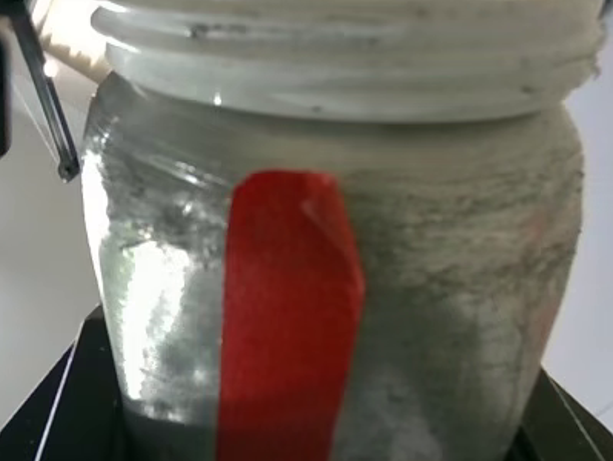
Operator: Find the depth of point (326, 123).
Robot: 56 mm
Operator: Need depth of point (380, 240) from the camera.
Robot: 55 mm
Operator: Depth of point (381, 411) from the viewer?
Robot: 57 mm
Operator: How far back from the lens is point (86, 449)?
Robot: 58 mm
Operator: Does the gap between the lens and point (538, 447) exceed 88 mm? True or false?
Robot: False
Operator: how far away is point (109, 381) from the camera in this shot
Robot: 66 mm
Operator: how far away is point (516, 85) from the camera in this shot
Robot: 59 mm
Operator: Estimate, in the real 3D scene, the distance from point (109, 381) to point (86, 449).
Robot: 9 mm
